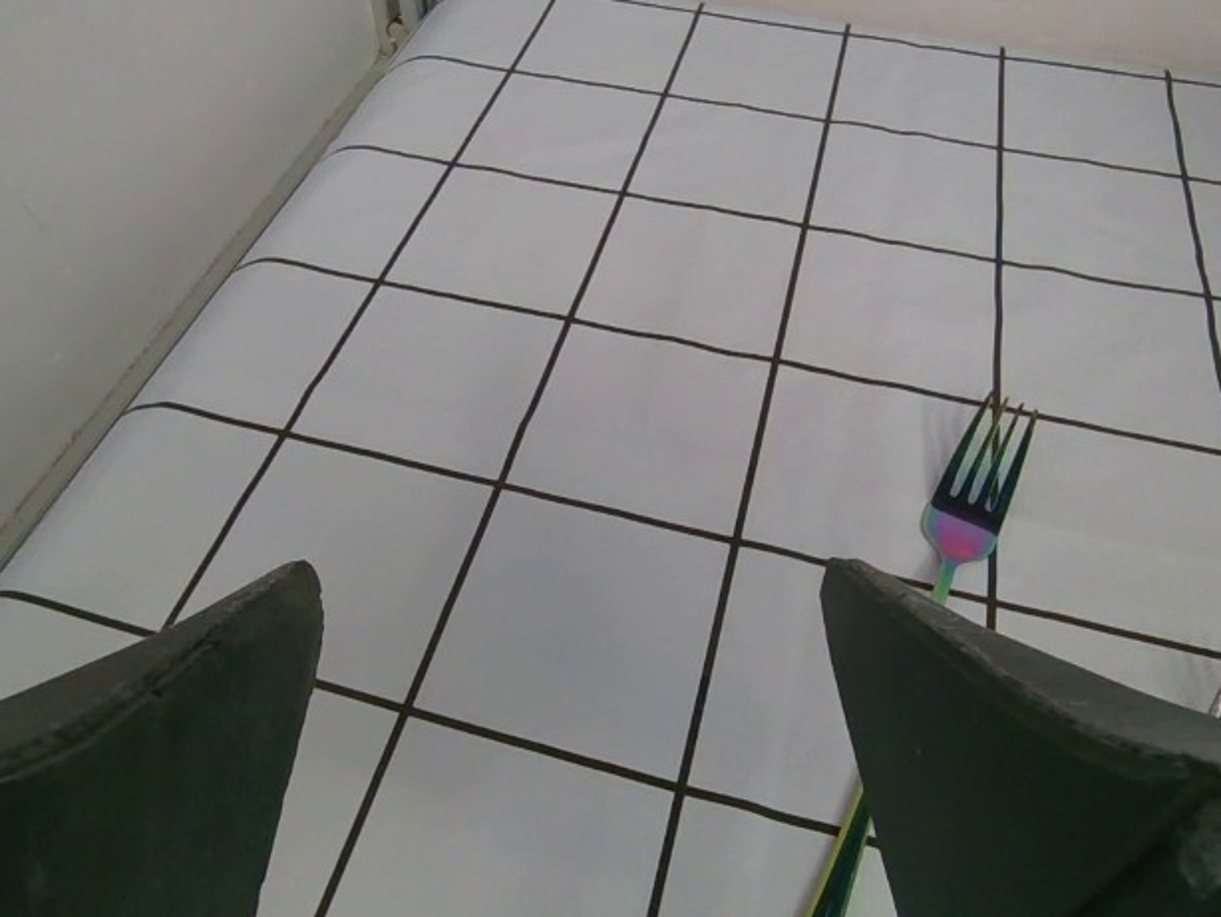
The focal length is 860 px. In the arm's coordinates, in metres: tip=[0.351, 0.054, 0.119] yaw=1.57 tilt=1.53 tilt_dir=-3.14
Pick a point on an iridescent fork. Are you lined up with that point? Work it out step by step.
Iridescent fork: pixel (983, 472)
Spot straight below the gripper: (578, 783)
Gap right in the picture ≈ 0.140 m
Gap up in the picture ≈ 0.103 m
Picture right, in the arm's axes = (cos(yaw), sin(yaw)) = (cos(1.57), sin(1.57)) = (0.001, 1.000)
Picture up, in the arm's axes = (-sin(yaw), cos(yaw)) = (-1.000, 0.001)
Move = gap right * picture right + gap up * picture up = 0.140 * (0.001, 1.000) + 0.103 * (-1.000, 0.001) = (-0.103, 0.140) m
Goal = tip + move = (0.351, 0.054) + (-0.103, 0.140) = (0.248, 0.194) m
Distance to move = sqrt((-0.103)^2 + 0.140^2) = 0.174 m
Lined up (within 0.02 m)? 0.174 >= 0.02, so no
